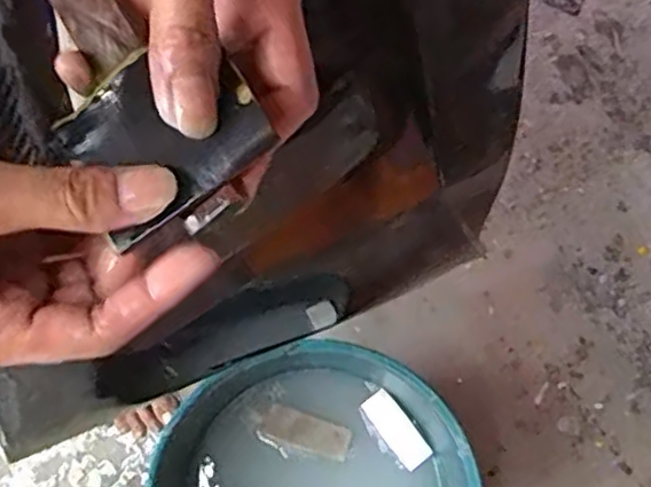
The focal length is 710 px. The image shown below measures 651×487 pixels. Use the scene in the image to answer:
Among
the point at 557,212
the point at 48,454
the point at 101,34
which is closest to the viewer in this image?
the point at 101,34

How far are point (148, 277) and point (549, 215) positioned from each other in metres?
0.93

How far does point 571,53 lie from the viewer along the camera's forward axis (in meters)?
1.16

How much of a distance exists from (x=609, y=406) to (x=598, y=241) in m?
0.24

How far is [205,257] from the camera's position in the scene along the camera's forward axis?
0.24 m

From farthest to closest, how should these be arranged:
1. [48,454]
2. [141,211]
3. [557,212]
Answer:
1. [557,212]
2. [48,454]
3. [141,211]

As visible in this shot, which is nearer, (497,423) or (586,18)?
(497,423)

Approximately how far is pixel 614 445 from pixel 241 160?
36.14 inches

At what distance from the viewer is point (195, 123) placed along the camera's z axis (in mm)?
237

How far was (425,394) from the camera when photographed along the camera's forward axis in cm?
69.4

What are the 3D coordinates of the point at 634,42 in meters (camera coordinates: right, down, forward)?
(0.506, -0.329, 1.165)

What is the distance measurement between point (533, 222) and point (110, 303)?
917 millimetres

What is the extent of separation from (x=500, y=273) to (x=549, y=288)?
0.243 feet

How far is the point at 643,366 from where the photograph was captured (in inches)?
39.90

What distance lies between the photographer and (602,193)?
43.04 inches

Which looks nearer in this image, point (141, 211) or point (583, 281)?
point (141, 211)

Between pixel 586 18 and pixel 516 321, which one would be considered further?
pixel 586 18

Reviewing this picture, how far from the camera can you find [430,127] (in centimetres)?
48.6

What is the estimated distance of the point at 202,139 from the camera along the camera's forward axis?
240 mm

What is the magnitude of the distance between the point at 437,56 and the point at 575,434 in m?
0.71

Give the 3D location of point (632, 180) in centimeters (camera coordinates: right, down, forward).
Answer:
(47.3, -9.7, 109.7)

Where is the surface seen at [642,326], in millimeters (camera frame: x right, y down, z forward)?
(459, 119, 1030)

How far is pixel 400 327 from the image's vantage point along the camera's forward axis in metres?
1.03
